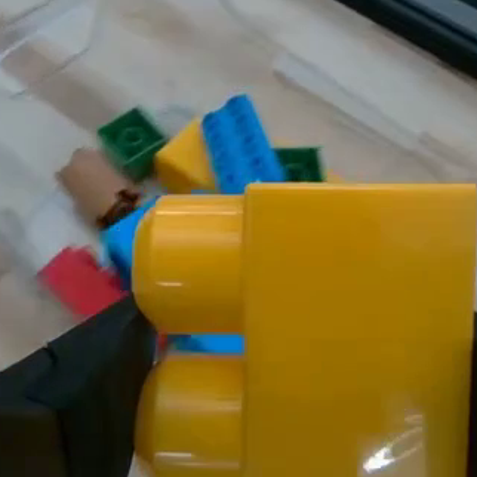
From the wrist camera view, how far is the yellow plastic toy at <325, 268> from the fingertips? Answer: 0.032 meters
